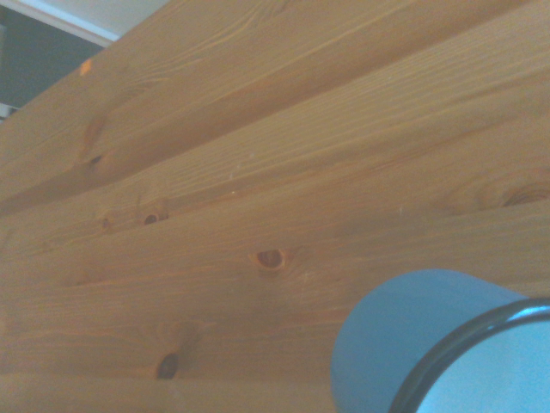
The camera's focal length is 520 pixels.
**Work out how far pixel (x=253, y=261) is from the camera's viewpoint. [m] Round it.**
That's 0.40 m.

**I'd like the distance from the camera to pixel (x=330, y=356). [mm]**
Depth: 341 mm.

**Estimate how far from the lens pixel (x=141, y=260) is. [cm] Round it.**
Pixel (x=141, y=260) sits about 49 cm away.

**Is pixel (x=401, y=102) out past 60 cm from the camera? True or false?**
False

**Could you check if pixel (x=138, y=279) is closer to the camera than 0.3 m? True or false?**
False

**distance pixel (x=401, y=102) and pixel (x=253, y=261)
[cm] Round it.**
roughly 16 cm

